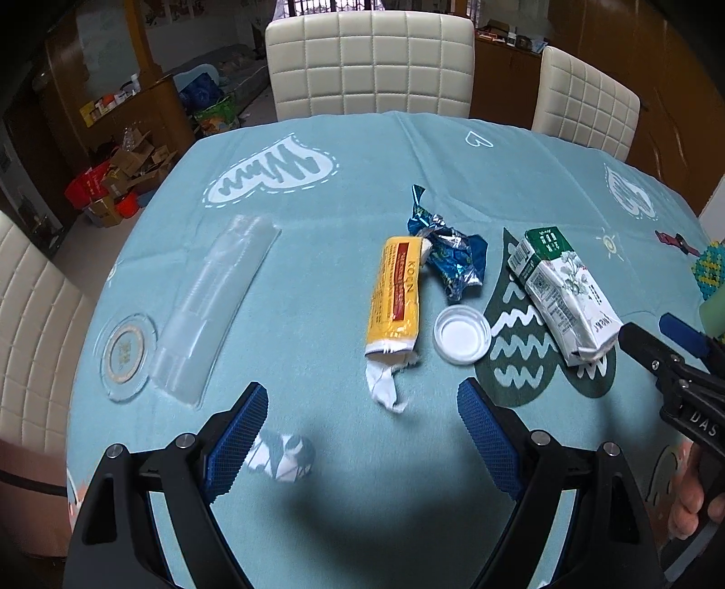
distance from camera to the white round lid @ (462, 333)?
0.182m
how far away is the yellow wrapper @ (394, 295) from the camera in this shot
0.167m
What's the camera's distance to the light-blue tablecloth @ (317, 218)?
0.249m
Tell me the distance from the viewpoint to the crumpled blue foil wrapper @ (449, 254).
0.194m
